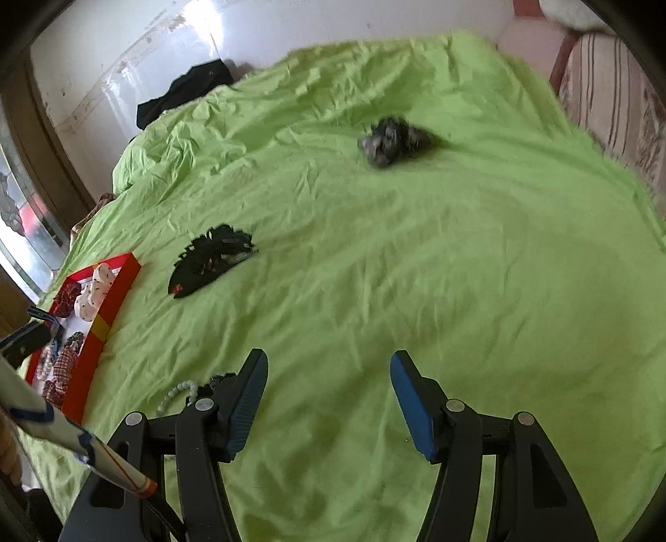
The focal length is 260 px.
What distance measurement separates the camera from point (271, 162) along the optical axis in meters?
0.38

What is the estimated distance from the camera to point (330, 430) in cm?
13.2

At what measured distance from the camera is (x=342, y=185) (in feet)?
0.97

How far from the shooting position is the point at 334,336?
0.568ft

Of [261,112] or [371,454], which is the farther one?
[261,112]

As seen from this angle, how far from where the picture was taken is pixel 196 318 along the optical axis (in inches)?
8.23

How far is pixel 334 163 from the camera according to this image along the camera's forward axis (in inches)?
13.50

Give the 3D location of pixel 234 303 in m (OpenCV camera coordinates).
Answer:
(-0.080, 0.013, 0.209)

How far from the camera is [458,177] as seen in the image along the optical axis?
254mm

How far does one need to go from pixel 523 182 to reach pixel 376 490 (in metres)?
0.33

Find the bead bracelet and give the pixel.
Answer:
(175, 392)

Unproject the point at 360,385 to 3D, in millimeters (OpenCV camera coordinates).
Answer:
(19, 59, 147)

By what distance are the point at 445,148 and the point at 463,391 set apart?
324mm

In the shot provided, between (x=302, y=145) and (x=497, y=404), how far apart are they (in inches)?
17.09

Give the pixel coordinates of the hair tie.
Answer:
[214, 382]

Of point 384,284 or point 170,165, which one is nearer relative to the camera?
point 384,284

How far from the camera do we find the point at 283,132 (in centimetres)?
39.7

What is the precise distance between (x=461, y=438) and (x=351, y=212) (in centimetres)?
23.6
